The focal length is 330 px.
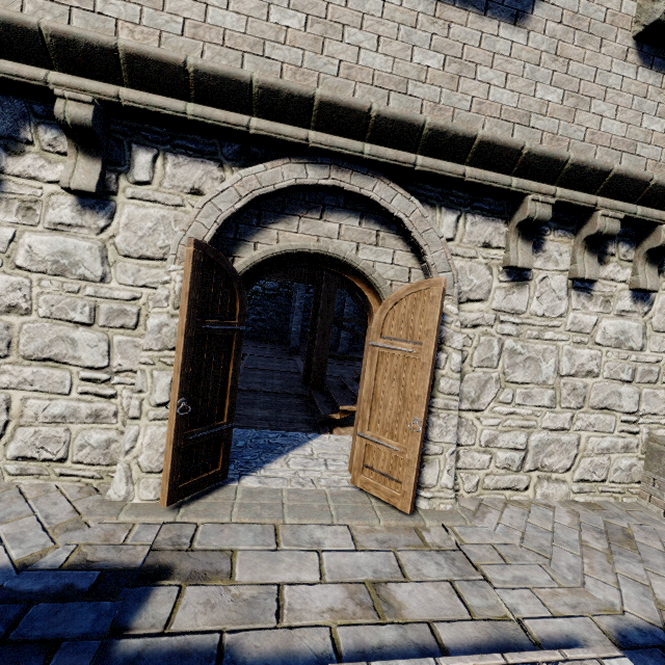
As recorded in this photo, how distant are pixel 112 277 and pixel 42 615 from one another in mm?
2821

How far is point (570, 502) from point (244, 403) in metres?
6.04

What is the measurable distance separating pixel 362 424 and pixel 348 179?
2.90 meters

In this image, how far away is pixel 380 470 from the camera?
3992 mm

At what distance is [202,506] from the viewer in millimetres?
3506

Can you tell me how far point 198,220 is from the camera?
350cm

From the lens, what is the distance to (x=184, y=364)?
127 inches

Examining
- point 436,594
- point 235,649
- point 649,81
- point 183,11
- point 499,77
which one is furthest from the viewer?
point 649,81

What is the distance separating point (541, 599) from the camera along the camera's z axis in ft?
9.41

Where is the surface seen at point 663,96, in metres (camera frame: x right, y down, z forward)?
(4.07, -2.90, 4.09)

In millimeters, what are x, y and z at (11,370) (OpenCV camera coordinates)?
(-3318, 393, 3441)

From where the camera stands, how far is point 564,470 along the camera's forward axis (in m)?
4.72

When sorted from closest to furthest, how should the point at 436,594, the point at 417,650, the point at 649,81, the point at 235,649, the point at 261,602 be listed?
1. the point at 235,649
2. the point at 417,650
3. the point at 261,602
4. the point at 436,594
5. the point at 649,81

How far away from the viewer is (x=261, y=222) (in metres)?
3.83

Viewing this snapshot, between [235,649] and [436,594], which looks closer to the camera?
[235,649]

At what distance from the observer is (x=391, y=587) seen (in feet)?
9.30

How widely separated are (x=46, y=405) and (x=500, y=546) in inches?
198

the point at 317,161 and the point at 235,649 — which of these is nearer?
the point at 235,649

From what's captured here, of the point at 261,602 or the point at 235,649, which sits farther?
the point at 261,602

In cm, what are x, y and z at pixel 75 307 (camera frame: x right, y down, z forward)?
(-270, -27, 350)

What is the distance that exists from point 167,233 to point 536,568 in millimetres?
5073

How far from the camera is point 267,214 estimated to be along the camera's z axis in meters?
3.84

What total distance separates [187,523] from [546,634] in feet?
10.4
